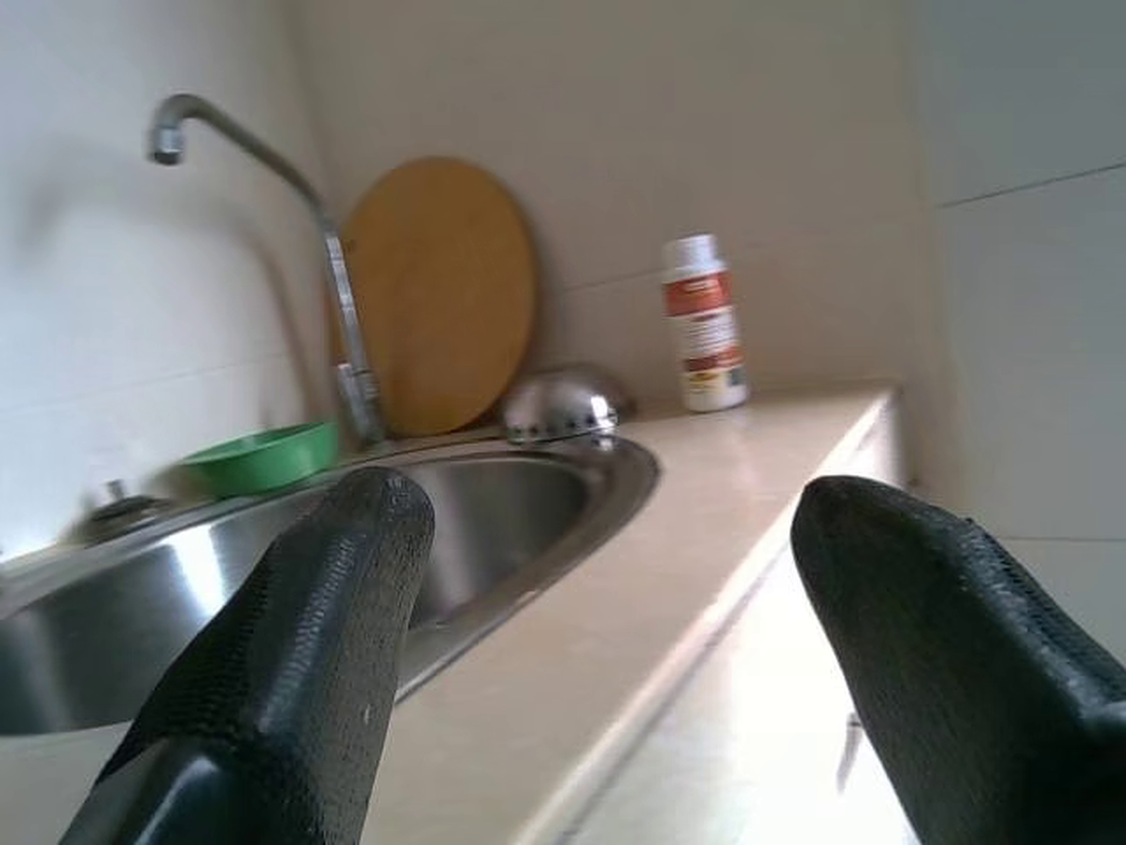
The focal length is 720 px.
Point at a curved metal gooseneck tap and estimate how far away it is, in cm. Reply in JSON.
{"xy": [185, 106], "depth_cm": 53.5}
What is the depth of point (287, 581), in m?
0.07
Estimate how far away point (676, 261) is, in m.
0.55
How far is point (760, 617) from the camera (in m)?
0.26
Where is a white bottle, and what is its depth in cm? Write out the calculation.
Pixel: (697, 289)
Endpoints: (687, 238), (718, 408)
Span in pixels = √((718 - 687)² + (408 - 238)²) = 173 px
Physical span ≈ 13.2 cm
Distance from the camera = focal length × physical span / span in pixels = 720 × 13.2 / 173 = 54.9 cm
